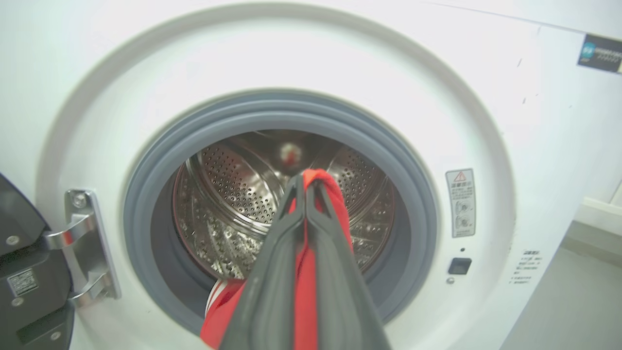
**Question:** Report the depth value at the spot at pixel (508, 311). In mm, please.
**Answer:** approx. 277 mm

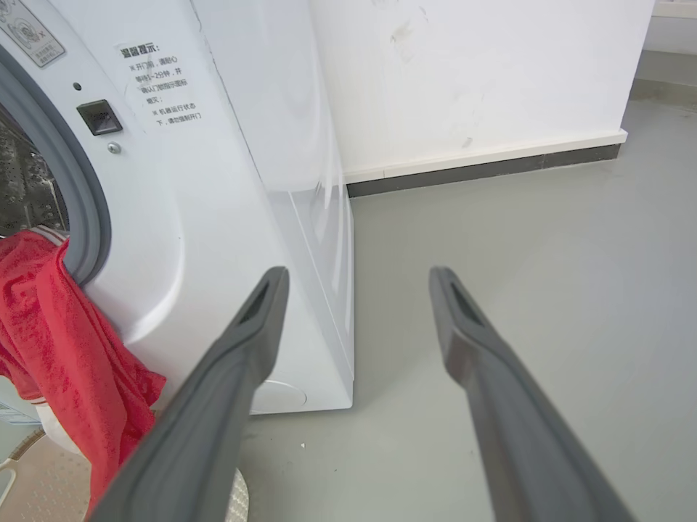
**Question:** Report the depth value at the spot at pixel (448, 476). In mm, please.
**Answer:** approx. 472 mm

